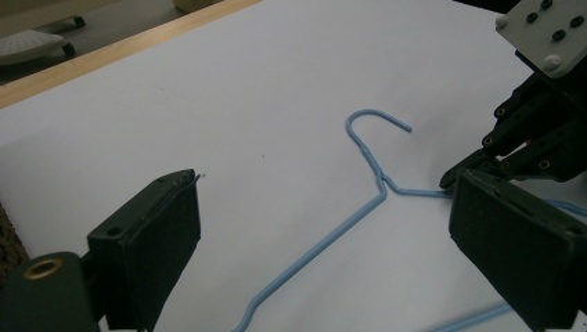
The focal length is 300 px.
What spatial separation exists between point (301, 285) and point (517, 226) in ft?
0.494

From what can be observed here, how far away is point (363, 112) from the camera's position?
1.002 feet

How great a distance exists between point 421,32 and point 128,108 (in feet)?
1.258

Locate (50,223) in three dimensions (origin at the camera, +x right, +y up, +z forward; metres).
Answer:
(-0.188, -0.044, 0.230)

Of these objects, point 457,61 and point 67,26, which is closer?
point 457,61

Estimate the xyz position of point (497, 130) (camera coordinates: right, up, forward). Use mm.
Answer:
(145, 25, 213)

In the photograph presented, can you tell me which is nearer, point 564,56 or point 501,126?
point 564,56

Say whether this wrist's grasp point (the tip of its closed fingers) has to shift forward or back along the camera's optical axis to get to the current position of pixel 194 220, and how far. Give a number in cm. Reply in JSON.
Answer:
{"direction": "back", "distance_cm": 2.2}

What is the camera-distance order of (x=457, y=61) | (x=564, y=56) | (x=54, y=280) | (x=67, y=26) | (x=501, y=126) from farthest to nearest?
1. (x=67, y=26)
2. (x=457, y=61)
3. (x=501, y=126)
4. (x=564, y=56)
5. (x=54, y=280)

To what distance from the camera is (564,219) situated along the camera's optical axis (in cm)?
6.3

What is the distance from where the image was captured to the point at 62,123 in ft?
0.997

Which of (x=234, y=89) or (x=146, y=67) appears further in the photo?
(x=146, y=67)

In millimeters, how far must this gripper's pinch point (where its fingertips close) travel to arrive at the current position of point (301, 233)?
116

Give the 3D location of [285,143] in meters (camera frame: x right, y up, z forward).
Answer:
(-0.007, 0.021, 0.280)

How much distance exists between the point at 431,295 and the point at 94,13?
91.44 inches

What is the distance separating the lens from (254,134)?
0.946 feet

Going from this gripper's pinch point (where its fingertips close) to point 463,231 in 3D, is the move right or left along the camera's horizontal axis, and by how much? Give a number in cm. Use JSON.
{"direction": "right", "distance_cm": 4.1}

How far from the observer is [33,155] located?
0.277 m

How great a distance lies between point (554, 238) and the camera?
0.060 meters

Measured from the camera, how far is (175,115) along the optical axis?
1.015 ft

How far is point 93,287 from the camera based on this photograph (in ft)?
0.198

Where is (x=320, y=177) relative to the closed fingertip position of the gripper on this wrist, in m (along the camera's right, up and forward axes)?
(0.013, -0.002, 0.140)

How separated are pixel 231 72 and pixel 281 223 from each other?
21.3 centimetres

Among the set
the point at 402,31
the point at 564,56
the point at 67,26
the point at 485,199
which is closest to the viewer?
the point at 485,199

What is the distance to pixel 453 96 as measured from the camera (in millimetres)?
319

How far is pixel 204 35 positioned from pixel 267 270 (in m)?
0.349

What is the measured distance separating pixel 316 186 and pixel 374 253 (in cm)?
7.0
